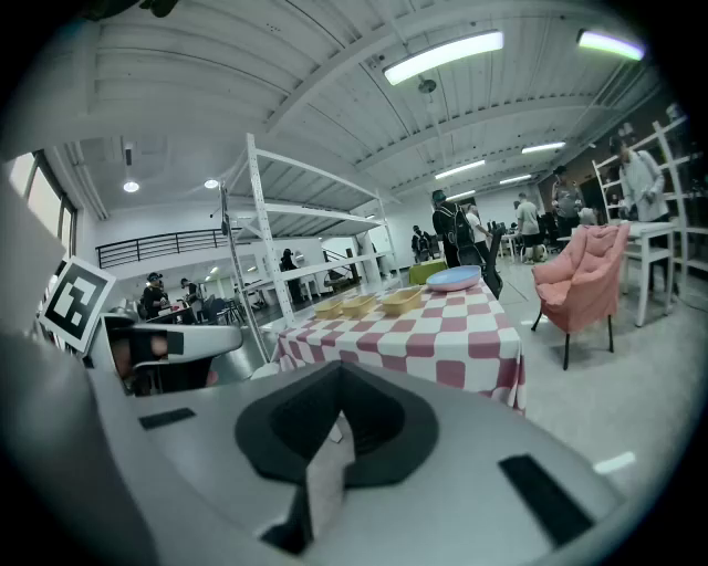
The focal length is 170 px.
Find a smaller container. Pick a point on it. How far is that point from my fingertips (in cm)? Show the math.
Where the fingertips would meet: pixel (335, 360), depth ≈ 10.7 cm
Smaller container: pixel (404, 305), depth ≈ 55.3 cm
Forward = object depth - fingertip depth = 55.3 - 10.7 = 44.6 cm
Right of the fingertips ≈ 21.0 cm
Down from the fingertips ≈ 2.7 cm
Straight-line distance = √(forward² + right² + down²) = √(44.6² + 21.0² + 2.7²) = 49.4 cm
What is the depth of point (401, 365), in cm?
37.8
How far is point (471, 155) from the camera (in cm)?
291.6
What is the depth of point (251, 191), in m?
1.301
